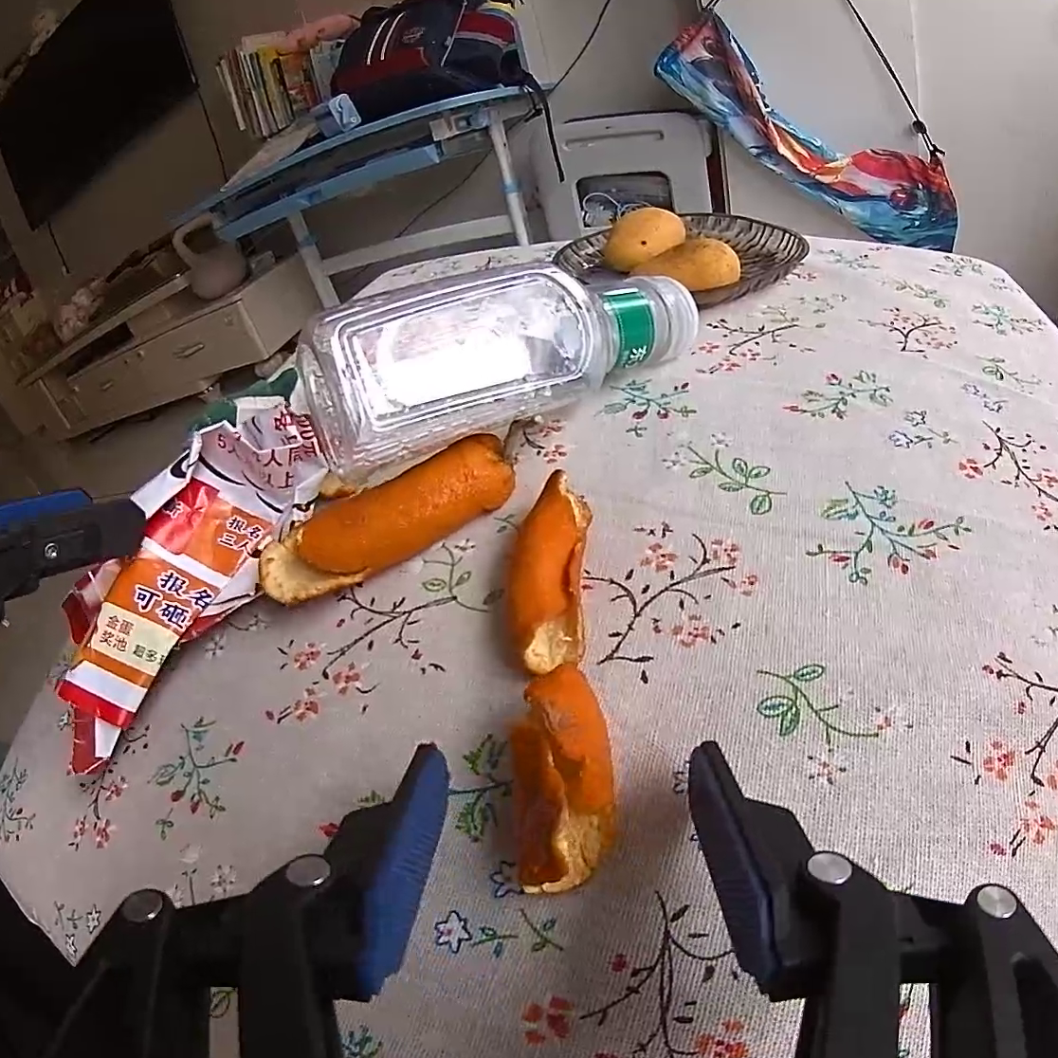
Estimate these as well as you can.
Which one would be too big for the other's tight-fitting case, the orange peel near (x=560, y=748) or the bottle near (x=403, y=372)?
the bottle
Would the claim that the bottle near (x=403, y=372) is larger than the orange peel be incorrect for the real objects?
no
